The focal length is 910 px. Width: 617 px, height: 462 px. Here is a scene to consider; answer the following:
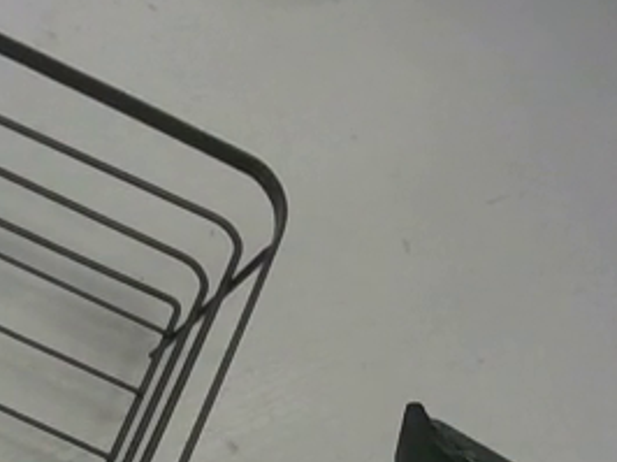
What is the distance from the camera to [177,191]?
1.450ft

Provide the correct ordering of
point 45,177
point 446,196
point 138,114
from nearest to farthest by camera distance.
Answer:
point 138,114 → point 45,177 → point 446,196

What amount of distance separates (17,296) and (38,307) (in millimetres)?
11

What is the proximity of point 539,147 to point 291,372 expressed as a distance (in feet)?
0.683

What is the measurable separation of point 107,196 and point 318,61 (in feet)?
0.486

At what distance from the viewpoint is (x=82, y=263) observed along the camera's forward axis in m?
0.407

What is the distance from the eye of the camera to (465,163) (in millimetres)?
510

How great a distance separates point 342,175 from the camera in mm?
479

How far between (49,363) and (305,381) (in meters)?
0.117

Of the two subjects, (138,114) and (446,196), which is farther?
(446,196)

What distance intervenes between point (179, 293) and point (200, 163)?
7.3cm

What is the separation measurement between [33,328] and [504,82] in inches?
12.11

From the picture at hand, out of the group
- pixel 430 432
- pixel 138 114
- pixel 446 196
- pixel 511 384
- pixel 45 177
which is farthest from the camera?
pixel 446 196

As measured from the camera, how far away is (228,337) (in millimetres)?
414

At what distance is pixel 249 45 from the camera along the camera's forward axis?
1.634 ft

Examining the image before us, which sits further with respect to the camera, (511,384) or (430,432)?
(511,384)

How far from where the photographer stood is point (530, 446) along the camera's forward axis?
1.450 ft

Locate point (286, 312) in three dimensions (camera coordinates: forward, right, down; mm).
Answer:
(431, -11, 39)

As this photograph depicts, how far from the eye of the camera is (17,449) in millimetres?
359

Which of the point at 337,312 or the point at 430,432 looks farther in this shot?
the point at 337,312

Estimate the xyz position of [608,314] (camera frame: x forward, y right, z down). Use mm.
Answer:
(494, 155, 45)

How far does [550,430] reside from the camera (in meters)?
0.450

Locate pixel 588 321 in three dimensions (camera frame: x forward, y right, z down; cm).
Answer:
(48.8, 14.2, 4.8)
